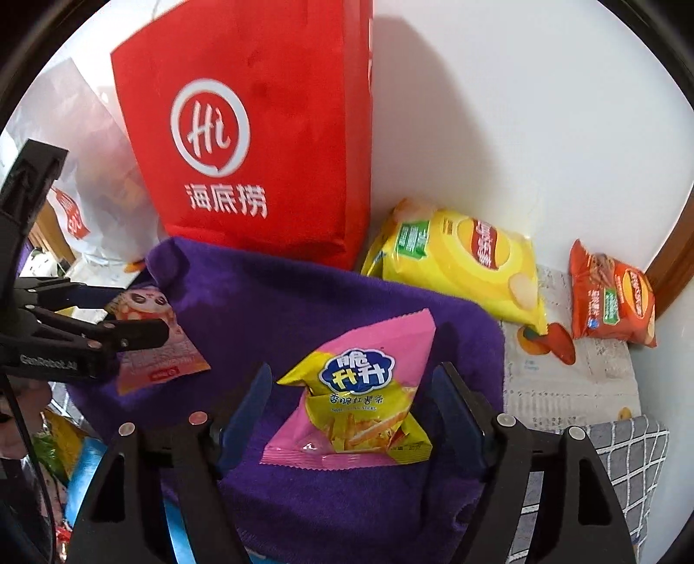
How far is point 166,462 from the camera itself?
0.056m

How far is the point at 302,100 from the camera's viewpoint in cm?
12.5

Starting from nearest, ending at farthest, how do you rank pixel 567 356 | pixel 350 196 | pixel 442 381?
pixel 442 381 < pixel 350 196 < pixel 567 356

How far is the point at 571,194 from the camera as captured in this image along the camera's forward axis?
217 mm

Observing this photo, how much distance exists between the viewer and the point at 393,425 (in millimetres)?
127

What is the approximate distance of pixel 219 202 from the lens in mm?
205

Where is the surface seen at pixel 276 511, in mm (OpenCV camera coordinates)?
(-48, 138, 126)

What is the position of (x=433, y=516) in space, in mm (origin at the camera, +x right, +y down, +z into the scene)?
(48, 130, 113)

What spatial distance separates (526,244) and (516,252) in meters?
0.035

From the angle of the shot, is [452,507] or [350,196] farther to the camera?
[350,196]

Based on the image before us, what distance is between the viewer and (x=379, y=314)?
221mm

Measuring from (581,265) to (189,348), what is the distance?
41.6 centimetres

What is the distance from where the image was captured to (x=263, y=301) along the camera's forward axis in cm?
23.5

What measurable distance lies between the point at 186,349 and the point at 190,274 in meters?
0.110

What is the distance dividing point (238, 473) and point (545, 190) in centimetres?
38.9

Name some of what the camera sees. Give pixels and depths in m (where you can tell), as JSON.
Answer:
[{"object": "purple towel", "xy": [303, 312], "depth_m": 0.229}, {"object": "yellow chip bag", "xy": [459, 269], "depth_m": 0.220}, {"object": "pink packet", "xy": [359, 390], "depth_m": 0.130}, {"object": "red bag", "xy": [260, 143], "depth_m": 0.154}, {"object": "orange packet", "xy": [611, 299]}, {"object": "panda packet", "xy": [163, 360], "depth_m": 0.161}]

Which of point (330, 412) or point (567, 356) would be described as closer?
point (330, 412)

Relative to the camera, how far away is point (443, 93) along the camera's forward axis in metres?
0.189
